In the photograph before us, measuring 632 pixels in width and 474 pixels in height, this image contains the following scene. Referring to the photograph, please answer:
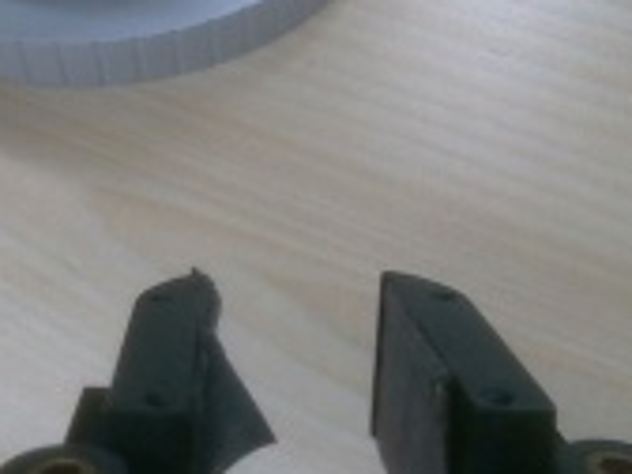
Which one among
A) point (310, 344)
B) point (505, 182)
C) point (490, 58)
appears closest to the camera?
point (310, 344)

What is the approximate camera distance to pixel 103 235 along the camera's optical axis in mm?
192

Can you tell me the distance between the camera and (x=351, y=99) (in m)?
0.221

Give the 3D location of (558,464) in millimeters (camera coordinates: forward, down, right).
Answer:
(74, 20, 21)

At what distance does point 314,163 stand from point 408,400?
122 millimetres

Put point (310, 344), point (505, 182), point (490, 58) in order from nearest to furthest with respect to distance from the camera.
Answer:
1. point (310, 344)
2. point (505, 182)
3. point (490, 58)

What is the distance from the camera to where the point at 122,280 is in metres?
0.185

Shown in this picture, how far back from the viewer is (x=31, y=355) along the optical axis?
0.568ft

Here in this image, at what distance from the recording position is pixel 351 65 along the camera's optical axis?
0.748 ft

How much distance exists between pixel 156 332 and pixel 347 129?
133 mm

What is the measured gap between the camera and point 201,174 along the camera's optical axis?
204 mm

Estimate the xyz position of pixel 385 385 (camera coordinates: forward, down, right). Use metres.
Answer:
(0.105, 0.019, 0.009)

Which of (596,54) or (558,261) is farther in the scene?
(596,54)

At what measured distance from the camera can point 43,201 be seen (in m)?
0.196

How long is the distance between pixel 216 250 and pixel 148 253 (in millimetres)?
16

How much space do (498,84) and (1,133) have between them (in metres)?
0.132

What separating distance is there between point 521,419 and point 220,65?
169 mm

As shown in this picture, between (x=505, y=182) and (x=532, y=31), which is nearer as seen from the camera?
(x=505, y=182)

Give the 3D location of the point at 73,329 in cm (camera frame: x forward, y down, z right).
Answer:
(17.7, 2.1, -5.5)

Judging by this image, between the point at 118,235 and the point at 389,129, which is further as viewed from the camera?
the point at 389,129

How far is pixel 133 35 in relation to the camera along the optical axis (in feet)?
0.691

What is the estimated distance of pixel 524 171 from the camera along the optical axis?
211 mm

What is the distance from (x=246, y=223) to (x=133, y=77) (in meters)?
0.056
